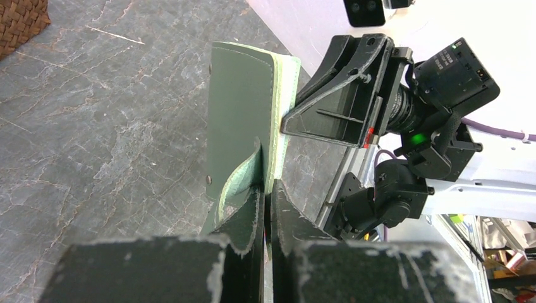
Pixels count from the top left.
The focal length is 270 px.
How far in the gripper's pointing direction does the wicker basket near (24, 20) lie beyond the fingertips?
about 18.4 centimetres
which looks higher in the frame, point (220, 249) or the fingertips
the fingertips
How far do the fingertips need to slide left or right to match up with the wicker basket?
left 23.4 centimetres
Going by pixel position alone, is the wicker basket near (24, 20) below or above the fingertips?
above
